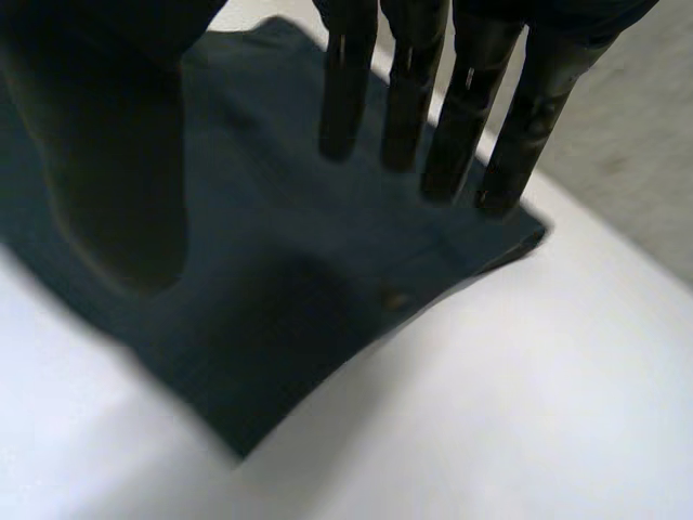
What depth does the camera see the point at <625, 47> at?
Maybe 56.1 cm.
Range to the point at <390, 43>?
Roughly 77.4 cm from the viewpoint.
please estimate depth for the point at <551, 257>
That's 47.1 cm.
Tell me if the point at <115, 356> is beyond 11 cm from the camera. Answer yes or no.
yes
